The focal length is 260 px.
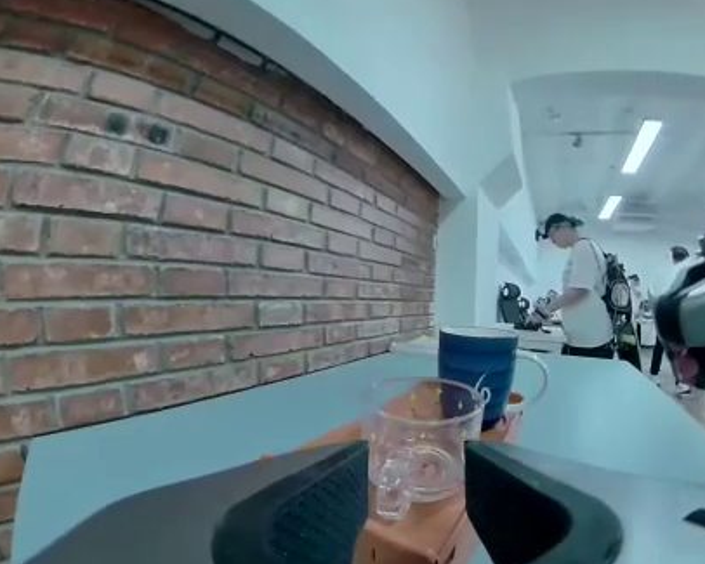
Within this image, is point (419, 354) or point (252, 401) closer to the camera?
point (252, 401)

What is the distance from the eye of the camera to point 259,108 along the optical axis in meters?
0.518

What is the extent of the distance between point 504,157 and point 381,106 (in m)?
0.691

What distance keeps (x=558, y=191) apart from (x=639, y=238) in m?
1.679

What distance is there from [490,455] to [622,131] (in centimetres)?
368.9

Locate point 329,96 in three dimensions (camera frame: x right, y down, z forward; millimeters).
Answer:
(-73, -443, 586)

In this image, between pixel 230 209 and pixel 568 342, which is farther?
pixel 568 342

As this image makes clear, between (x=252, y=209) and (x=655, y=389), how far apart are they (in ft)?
3.355

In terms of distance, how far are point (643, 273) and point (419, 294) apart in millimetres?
4745

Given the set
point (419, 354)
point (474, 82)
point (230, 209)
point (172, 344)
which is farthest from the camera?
point (474, 82)

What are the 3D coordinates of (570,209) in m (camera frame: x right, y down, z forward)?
(3.752, -1.458, 3.630)

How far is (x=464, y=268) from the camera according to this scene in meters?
1.071

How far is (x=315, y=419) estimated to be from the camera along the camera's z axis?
0.384 meters

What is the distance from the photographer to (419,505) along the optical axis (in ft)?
0.348

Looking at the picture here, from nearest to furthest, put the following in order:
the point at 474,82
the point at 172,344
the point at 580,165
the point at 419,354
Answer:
1. the point at 172,344
2. the point at 419,354
3. the point at 474,82
4. the point at 580,165

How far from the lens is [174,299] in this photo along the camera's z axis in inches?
16.22

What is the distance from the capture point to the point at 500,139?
3.236ft

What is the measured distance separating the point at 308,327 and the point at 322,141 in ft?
1.510

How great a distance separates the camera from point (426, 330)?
1080 mm

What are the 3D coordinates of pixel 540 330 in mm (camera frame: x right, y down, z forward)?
(1170, 285, 1348)

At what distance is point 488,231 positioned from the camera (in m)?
1.174

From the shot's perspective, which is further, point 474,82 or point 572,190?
point 572,190

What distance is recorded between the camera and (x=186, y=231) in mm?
430
